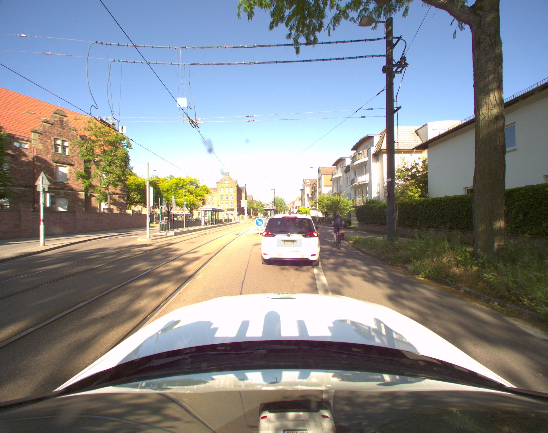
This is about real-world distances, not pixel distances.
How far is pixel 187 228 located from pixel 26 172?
82.6ft

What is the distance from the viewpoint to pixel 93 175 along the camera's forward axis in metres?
31.0

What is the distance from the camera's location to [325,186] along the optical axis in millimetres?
49562

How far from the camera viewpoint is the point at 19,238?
14968mm

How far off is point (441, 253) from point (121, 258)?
35.5 feet

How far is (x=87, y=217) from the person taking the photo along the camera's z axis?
21.6 meters

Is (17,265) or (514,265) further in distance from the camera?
(17,265)

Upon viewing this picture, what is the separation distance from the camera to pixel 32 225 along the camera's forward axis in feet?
52.5

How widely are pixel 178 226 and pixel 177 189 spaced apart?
34922 mm

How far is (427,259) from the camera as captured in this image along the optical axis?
18.0ft

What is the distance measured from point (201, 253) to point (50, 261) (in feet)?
17.5

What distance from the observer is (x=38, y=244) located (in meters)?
12.0

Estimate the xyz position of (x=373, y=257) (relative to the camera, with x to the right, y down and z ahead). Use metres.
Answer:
(3.59, 1.56, 7.72)

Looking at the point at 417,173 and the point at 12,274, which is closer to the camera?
the point at 12,274

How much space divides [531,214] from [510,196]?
2.64 feet

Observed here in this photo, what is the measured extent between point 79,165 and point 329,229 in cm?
3944

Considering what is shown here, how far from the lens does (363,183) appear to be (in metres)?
26.5

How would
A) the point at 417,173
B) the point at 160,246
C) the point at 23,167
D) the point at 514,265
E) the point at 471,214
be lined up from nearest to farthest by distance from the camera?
the point at 514,265, the point at 471,214, the point at 160,246, the point at 417,173, the point at 23,167

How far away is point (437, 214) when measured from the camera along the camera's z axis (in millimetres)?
9880

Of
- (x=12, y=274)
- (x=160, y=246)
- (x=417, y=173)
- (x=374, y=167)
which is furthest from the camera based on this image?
(x=374, y=167)

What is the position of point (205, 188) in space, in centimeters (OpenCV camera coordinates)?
(-2036, -732, 5751)

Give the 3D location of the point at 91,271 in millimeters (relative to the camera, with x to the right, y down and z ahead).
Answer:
(-5606, 1689, 6179)

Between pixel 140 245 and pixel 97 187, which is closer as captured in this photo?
pixel 140 245
